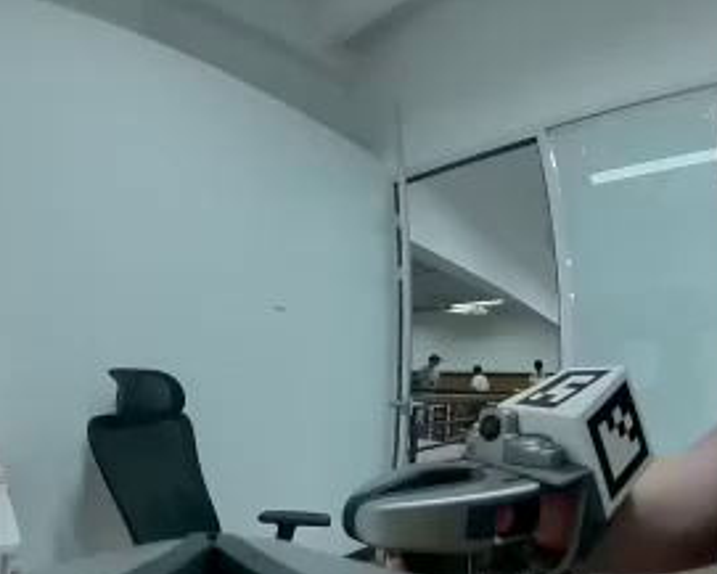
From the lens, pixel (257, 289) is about 1.7 metres away.
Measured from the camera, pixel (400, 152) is 2.5 metres away.
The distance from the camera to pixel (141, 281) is 1.2 metres.
